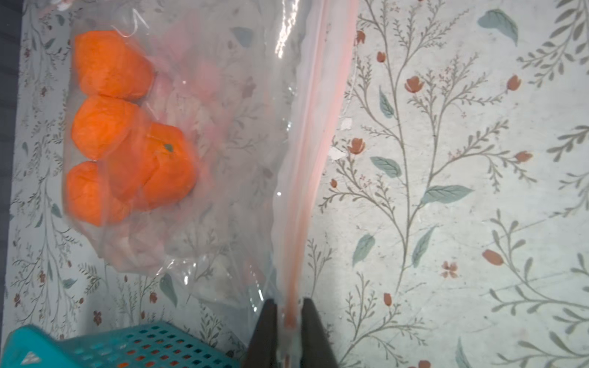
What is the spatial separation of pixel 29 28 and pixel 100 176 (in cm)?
40.2

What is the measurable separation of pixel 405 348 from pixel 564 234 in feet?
0.382

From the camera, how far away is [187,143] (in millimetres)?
241

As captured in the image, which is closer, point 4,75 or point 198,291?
point 198,291

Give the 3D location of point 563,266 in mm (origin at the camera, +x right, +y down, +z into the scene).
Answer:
(155, 44, 151)

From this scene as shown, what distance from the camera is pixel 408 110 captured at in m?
0.181

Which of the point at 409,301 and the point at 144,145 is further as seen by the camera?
the point at 144,145

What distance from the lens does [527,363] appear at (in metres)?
0.157

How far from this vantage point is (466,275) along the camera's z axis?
0.168 meters

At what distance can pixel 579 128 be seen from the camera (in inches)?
5.84

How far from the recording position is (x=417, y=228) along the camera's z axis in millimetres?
178

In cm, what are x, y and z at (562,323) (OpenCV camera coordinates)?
(15.3, 7.5, 15.1)

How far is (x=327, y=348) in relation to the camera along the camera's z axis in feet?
0.240

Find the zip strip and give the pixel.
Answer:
(315,103)

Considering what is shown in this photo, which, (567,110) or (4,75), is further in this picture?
(4,75)

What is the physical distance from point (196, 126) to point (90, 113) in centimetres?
8.5

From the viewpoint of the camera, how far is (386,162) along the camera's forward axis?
7.32 inches

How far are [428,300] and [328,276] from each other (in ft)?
0.227
